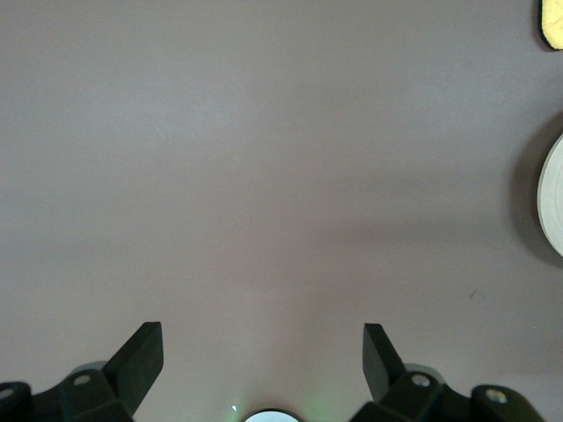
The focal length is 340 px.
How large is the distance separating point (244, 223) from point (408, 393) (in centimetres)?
52.3

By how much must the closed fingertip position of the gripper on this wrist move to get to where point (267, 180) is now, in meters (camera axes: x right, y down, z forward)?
(-0.018, -0.121, 0.426)

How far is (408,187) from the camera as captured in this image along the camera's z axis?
58.9cm

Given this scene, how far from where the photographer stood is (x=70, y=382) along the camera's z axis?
4.04 inches

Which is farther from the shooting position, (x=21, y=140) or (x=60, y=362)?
(x=60, y=362)

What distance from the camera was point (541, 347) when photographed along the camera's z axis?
0.65 meters

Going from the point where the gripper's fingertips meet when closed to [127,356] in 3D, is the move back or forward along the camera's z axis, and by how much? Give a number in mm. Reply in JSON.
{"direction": "back", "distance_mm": 44}

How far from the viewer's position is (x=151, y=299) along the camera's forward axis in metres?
0.65

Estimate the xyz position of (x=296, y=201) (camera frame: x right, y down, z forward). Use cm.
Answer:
(2.2, -2.3, 59.8)

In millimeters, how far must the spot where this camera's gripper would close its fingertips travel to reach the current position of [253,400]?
616

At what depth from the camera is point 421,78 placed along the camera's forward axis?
1.803ft

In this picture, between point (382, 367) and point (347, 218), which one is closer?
point (382, 367)

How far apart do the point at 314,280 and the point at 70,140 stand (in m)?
0.50

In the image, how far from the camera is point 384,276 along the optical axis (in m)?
0.62

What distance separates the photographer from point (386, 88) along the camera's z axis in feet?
1.82

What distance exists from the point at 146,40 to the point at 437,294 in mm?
670

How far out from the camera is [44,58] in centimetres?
55.8

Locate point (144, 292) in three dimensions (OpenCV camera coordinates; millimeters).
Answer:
(-265, 147, 645)

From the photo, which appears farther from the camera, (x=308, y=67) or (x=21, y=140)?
(x=21, y=140)

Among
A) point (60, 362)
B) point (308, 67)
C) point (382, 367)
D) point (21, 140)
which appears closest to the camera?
point (382, 367)

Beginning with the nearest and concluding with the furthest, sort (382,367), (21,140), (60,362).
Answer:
(382,367) → (21,140) → (60,362)

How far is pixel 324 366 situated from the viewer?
66.9 cm

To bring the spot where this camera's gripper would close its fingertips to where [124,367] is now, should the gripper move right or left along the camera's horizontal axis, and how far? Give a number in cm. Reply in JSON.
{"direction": "left", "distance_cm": 4.4}

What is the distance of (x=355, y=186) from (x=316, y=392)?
421 mm

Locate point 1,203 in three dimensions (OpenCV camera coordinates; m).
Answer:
(-0.514, -0.020, 0.613)

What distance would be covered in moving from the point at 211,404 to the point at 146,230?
38.4 centimetres

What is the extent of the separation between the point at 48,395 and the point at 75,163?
58.9 cm
